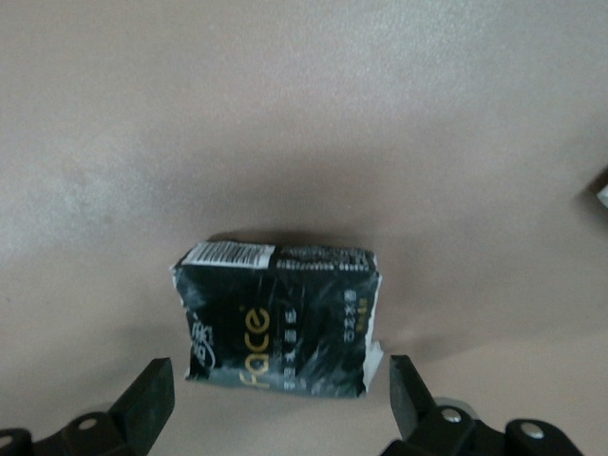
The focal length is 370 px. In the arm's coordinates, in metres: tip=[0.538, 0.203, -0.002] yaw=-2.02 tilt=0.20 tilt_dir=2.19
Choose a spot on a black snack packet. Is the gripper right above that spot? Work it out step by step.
Black snack packet: at (279, 315)
Spot straight below the gripper: (283, 359)
Offset right in the picture ≈ 0.005 m
Offset up in the picture ≈ 0.039 m
Picture right, in the arm's axes = (cos(yaw), sin(yaw)) = (cos(-2.02), sin(-2.02)) = (-0.434, -0.901)
Picture up, in the arm's axes = (-sin(yaw), cos(yaw)) = (0.901, -0.434)
Move = offset right * picture right + offset up * picture up = 0.005 * (-0.434, -0.901) + 0.039 * (0.901, -0.434) = (0.033, -0.021) m
New position = tip + move = (0.538, 0.203) + (0.033, -0.021) = (0.571, 0.182) m
Distance to move = sqrt(0.033^2 + (-0.021)^2) = 0.039 m
Lined up (within 0.02 m)? 0.039 >= 0.02, so no
